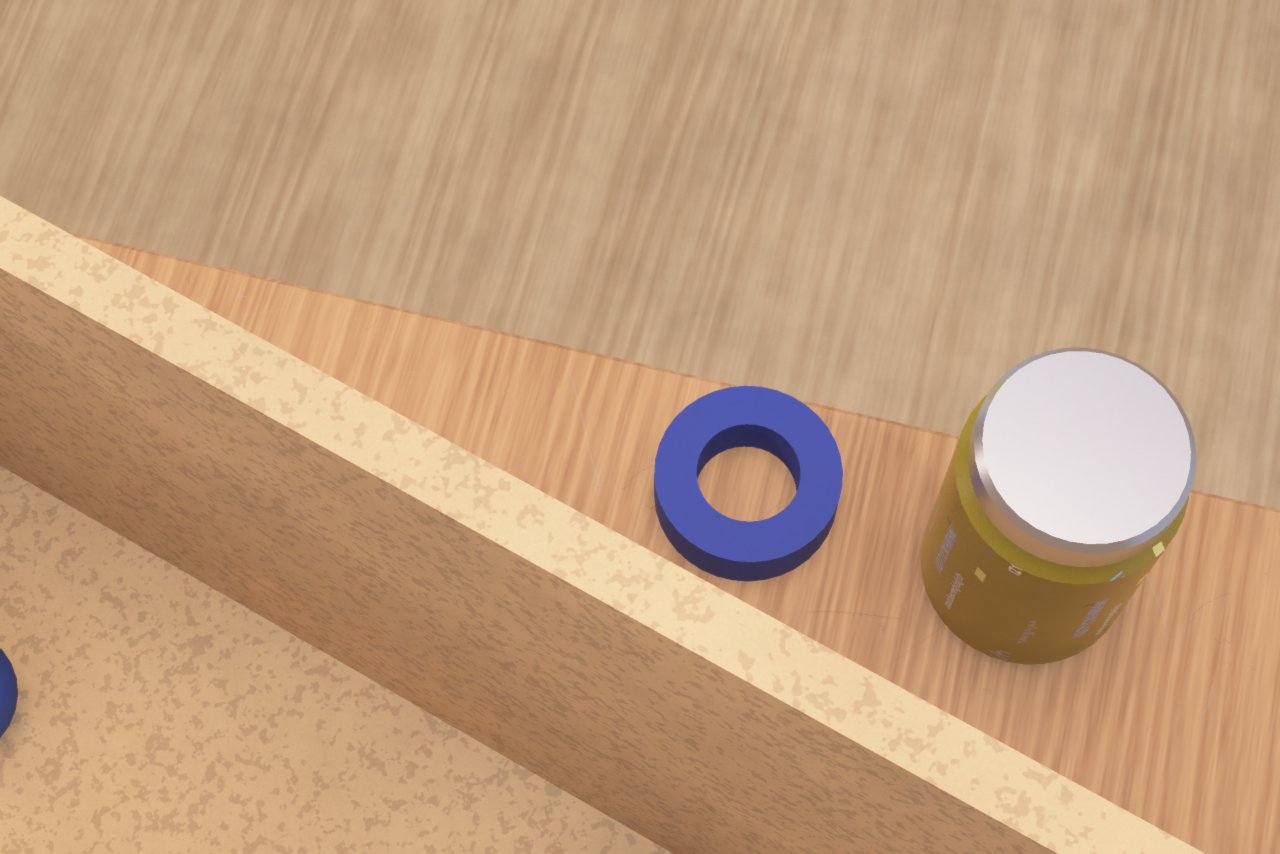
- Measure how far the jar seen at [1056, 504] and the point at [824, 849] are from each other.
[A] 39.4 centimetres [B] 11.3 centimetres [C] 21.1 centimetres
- B
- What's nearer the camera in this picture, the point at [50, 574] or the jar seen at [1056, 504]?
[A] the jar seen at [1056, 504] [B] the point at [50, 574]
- A
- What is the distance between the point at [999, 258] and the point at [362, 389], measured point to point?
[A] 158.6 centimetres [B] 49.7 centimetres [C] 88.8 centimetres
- C
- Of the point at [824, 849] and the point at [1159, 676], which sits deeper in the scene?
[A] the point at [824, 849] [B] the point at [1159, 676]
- B
